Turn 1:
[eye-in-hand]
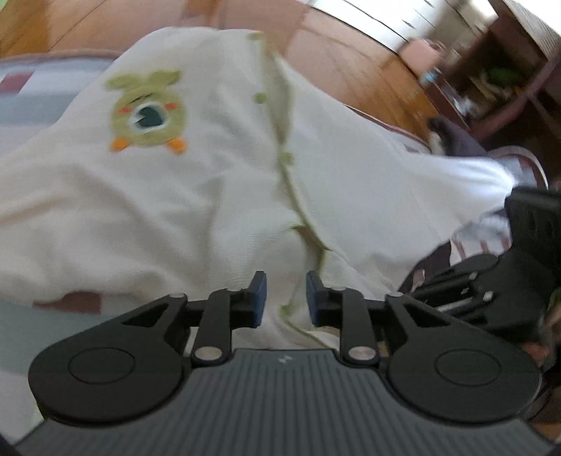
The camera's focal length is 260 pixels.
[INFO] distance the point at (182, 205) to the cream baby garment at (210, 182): 43 millimeters.
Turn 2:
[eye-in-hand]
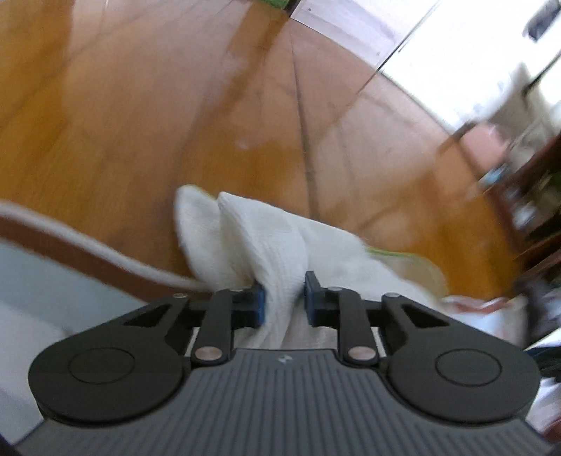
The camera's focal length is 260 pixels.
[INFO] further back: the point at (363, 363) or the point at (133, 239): The point at (133, 239).
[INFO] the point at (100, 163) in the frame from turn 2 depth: 163 millimeters.
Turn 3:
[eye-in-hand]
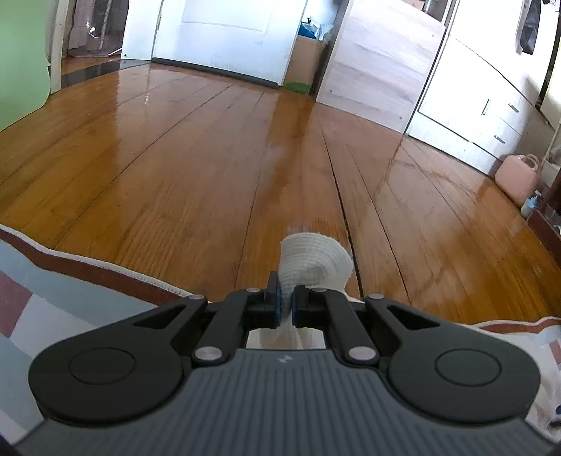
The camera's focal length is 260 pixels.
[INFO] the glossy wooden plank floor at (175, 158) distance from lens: 382 millimeters.
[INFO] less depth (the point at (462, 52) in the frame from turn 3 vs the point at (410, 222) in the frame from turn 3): The point at (410, 222) in the frame from turn 3.
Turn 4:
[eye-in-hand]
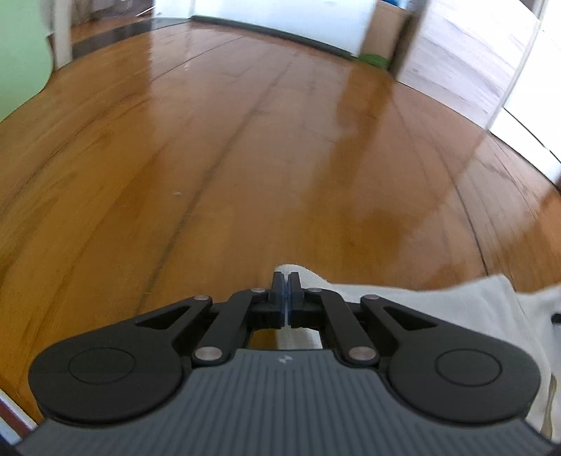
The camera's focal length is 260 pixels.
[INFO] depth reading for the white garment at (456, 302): 220 millimeters.
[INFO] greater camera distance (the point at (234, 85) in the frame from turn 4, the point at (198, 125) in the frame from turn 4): The point at (234, 85) in the frame from turn 4.
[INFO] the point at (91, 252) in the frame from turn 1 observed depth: 190 millimeters.
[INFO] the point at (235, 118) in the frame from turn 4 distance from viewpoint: 362 millimeters.
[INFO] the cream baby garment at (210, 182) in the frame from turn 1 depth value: 277 millimeters.
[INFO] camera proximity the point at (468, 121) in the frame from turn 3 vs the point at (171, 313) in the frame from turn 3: The point at (171, 313) in the frame from turn 3.
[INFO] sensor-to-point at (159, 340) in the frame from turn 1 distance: 64 millimeters.
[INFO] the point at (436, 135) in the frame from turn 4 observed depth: 538 millimeters.
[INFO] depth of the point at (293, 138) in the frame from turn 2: 310 millimeters.
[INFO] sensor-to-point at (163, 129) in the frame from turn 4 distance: 313 millimeters.
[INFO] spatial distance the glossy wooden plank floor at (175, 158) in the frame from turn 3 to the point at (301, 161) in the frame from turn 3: 229 millimeters.
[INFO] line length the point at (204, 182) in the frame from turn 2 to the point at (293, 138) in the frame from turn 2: 146 millimeters.
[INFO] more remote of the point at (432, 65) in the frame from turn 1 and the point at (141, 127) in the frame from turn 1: The point at (432, 65) in the frame from turn 1.
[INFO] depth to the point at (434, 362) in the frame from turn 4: 54 millimeters.
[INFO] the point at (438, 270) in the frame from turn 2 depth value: 345 millimeters.
